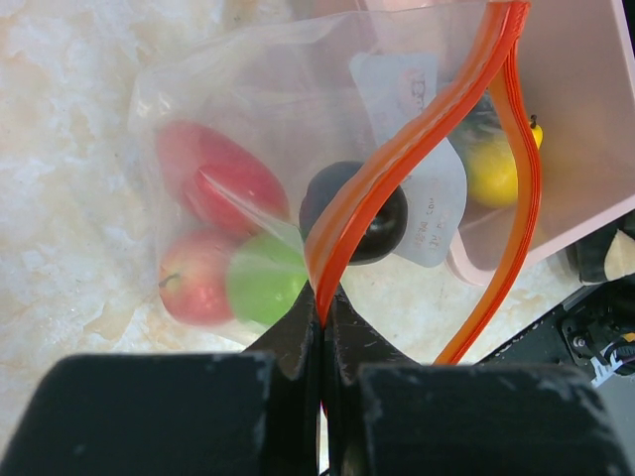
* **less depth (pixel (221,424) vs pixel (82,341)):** pixel (221,424)
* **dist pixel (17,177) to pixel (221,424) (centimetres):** 37.1
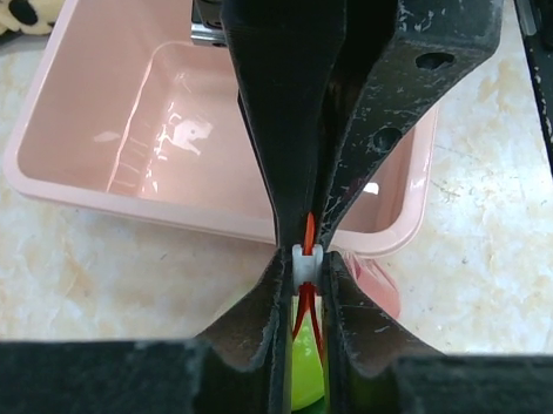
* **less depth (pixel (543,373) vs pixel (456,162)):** pixel (543,373)
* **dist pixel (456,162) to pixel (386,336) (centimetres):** 36.1
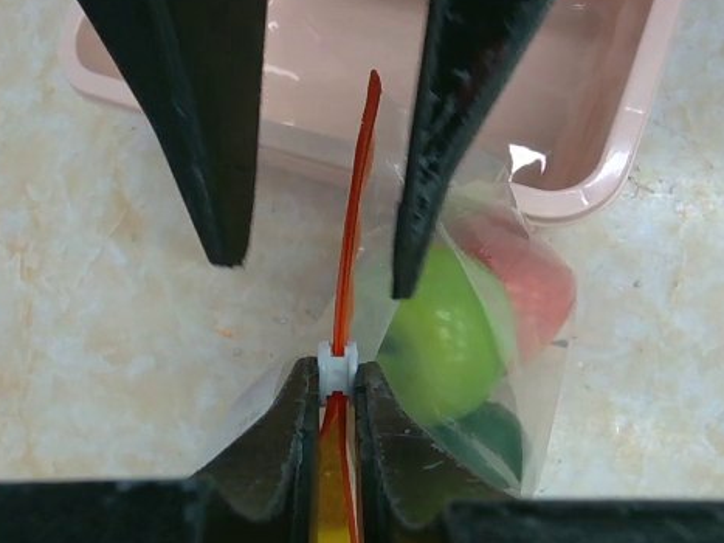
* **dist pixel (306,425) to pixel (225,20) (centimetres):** 7.7
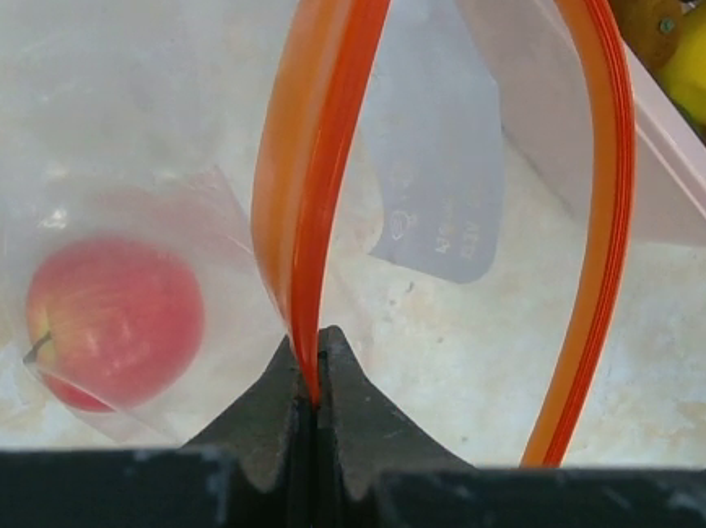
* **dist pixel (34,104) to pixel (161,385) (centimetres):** 16.2
